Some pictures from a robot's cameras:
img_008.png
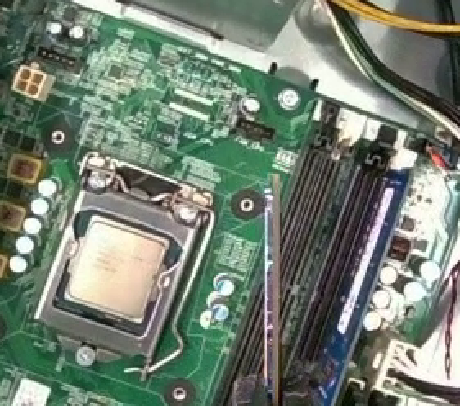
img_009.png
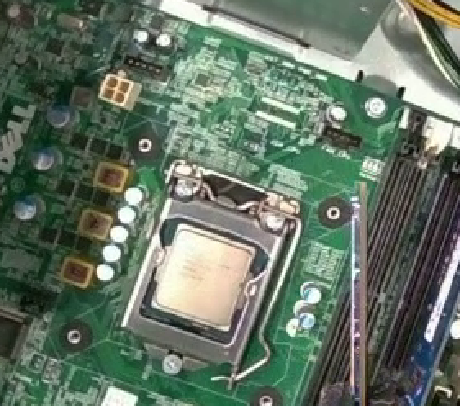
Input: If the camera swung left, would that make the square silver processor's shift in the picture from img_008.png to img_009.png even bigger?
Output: yes
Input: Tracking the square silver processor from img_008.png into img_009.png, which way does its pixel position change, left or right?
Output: right
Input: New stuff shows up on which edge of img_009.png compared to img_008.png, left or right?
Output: left
